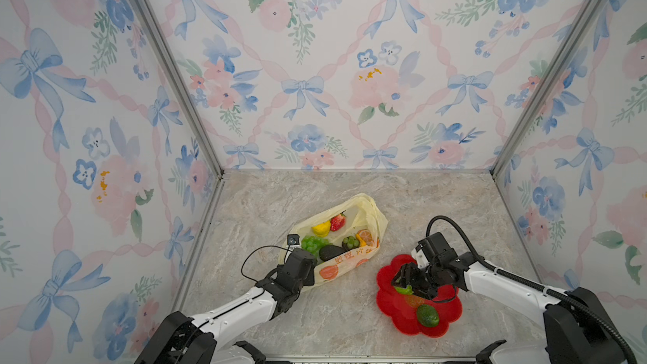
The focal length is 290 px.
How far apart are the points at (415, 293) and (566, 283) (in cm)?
47.1
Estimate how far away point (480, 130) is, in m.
1.12
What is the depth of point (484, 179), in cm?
120.9
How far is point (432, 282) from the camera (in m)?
0.74
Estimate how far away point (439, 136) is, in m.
1.14
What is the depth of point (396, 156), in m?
1.22
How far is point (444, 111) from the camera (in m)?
1.05
